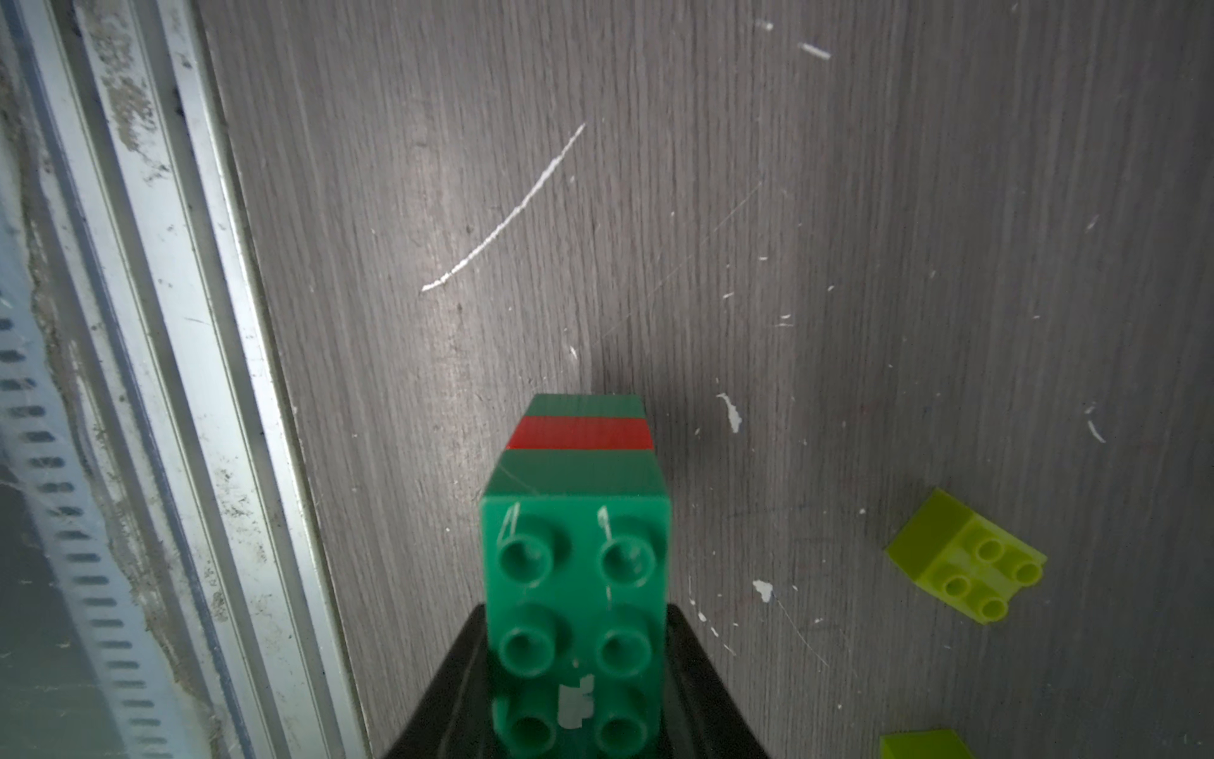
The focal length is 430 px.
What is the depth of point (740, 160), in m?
0.134
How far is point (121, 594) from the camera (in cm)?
19.4
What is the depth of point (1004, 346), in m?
0.141
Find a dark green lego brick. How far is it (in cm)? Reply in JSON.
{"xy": [955, 551], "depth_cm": 14.4}
